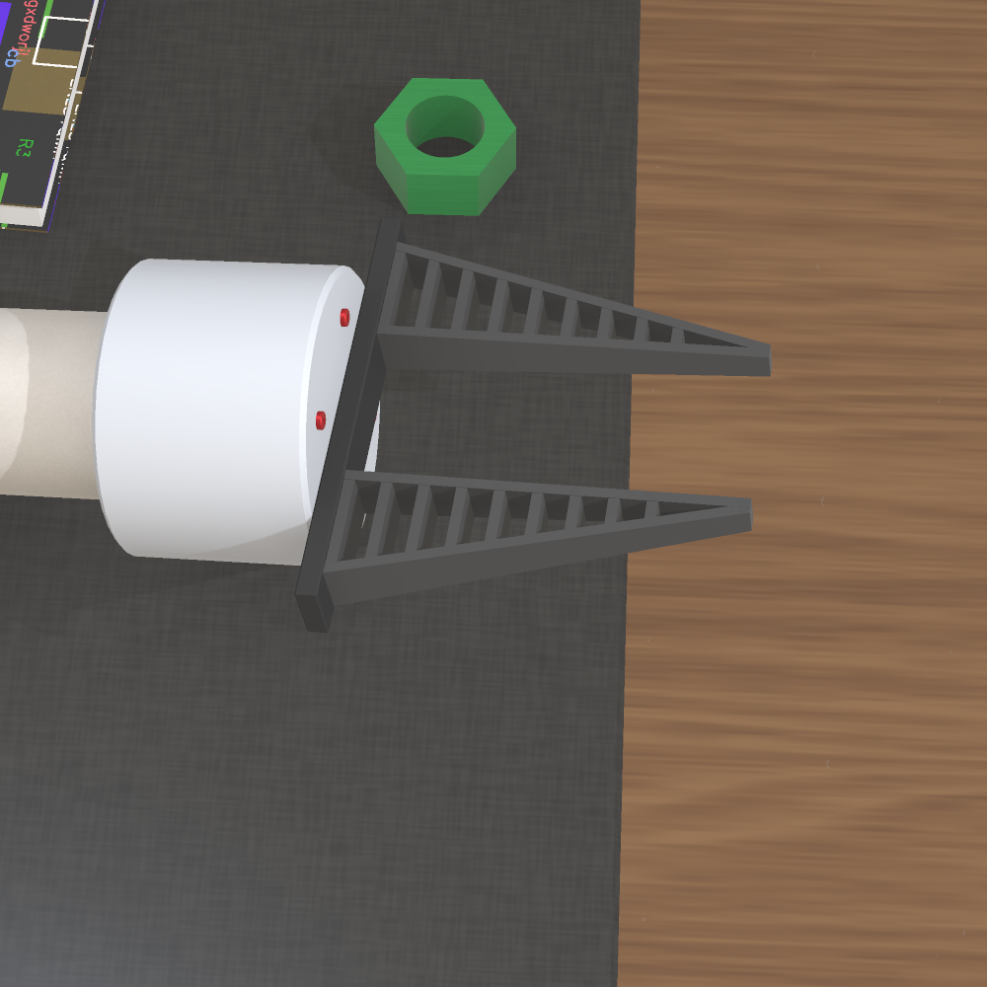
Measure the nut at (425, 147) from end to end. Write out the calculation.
Actual size ≈ 4.4 cm
Edge pixels: (375, 147), (515, 147)
Size in pixels = 515 - 375 = 140 px
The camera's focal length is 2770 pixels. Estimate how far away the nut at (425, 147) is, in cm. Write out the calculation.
Distance from the camera = focal length × actual size / size in pixels = 2770 × 4.4 / 140 = 87.1 cm
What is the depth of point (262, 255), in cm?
86.3
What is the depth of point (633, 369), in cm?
74.5
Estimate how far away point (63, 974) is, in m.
0.738
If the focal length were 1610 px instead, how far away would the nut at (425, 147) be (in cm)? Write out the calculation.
Distance from the camera = focal length × actual size / size in pixels = 1610 × 4.4 / 140 = 50.6 cm
